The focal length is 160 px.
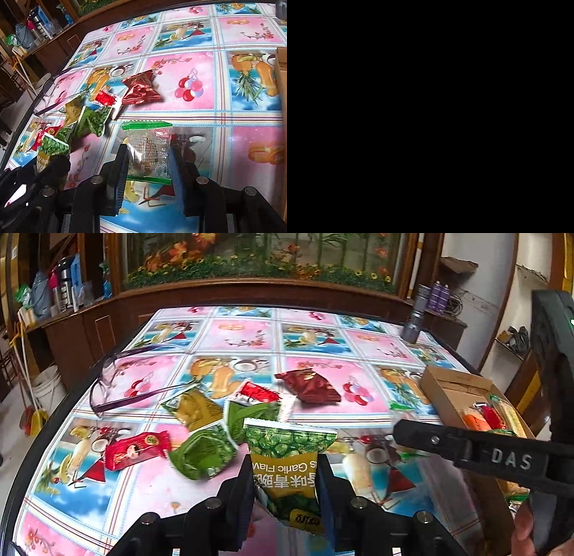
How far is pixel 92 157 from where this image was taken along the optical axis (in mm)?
215

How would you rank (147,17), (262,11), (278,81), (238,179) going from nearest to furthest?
(238,179) → (278,81) → (262,11) → (147,17)

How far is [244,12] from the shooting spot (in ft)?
0.96

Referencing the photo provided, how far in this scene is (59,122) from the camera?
0.30m

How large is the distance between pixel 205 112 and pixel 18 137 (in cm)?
44.1

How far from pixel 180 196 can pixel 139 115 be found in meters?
0.15

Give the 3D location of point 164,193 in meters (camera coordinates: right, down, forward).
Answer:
(0.020, 0.079, 0.152)

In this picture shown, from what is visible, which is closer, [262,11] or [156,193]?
[156,193]

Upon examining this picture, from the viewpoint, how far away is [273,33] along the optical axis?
216 mm

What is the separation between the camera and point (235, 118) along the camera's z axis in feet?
0.55

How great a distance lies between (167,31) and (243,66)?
21.4cm

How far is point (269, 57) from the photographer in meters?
0.19

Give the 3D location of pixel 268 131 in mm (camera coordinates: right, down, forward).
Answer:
(136, 19, 139)

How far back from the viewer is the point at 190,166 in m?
0.09

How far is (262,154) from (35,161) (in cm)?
24.1

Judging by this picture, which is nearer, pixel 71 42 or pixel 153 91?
pixel 153 91

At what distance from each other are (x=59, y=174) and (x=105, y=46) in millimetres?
390

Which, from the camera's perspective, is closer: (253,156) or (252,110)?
(253,156)

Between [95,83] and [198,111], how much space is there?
0.733 feet

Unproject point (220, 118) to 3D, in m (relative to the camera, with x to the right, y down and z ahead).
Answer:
(0.089, 0.003, 0.174)

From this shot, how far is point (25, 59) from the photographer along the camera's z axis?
1.45 m

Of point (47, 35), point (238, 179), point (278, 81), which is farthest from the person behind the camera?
point (47, 35)

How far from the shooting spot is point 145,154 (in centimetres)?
12.0
